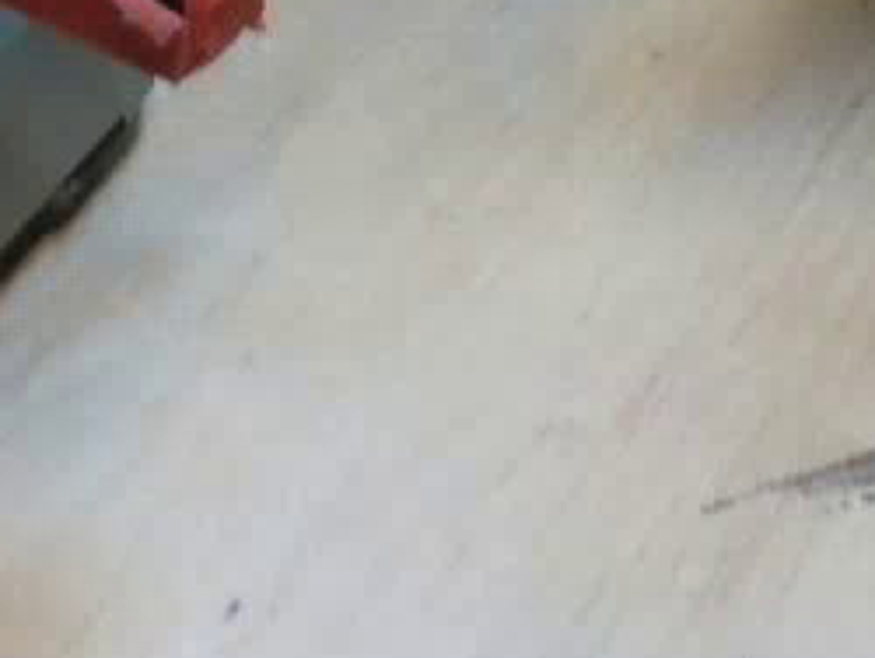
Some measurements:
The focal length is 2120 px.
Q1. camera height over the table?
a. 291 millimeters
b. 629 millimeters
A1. a

